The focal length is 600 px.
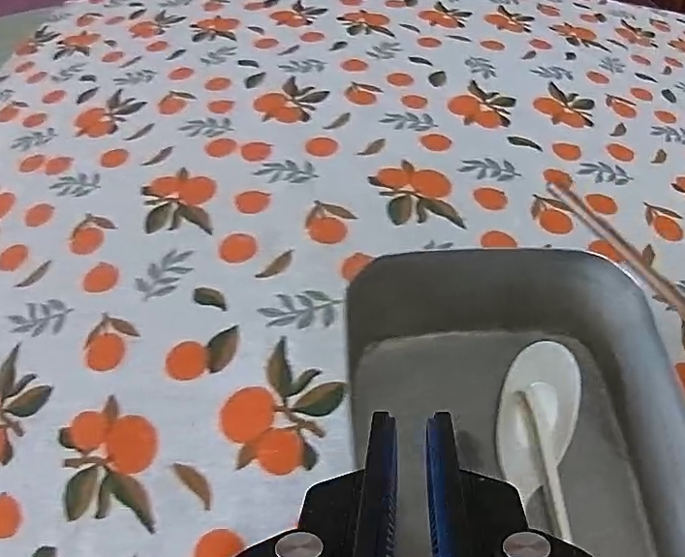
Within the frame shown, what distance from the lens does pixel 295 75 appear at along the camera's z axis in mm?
446

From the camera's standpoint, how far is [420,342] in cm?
27.0

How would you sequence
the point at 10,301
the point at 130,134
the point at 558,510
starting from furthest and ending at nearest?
the point at 130,134 > the point at 10,301 > the point at 558,510

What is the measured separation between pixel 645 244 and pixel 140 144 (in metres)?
0.334

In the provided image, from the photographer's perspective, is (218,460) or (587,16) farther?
(587,16)

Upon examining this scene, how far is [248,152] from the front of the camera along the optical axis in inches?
14.80

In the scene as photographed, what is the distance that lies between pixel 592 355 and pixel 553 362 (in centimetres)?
4.0

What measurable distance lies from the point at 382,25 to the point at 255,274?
319 millimetres

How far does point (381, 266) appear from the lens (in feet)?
0.776

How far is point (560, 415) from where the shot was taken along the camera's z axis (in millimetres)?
227

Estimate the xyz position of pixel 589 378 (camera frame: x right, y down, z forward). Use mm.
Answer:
(114, 47, 257)

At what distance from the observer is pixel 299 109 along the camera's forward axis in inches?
16.19

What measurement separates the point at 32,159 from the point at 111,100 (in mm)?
83

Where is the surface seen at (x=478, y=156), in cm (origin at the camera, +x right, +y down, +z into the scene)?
(8.7, -8.0, 37.4)

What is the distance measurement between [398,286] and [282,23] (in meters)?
0.368

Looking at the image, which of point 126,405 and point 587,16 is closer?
point 126,405

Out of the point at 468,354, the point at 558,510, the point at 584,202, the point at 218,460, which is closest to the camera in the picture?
the point at 558,510

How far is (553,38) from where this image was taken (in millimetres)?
508

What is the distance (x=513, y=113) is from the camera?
0.410 metres

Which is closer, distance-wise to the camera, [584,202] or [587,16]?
[584,202]

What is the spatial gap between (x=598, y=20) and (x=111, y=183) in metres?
0.507

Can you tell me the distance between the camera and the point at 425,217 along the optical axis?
0.334 meters

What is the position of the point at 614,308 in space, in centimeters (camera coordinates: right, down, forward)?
(11.9, 1.3, 24.1)
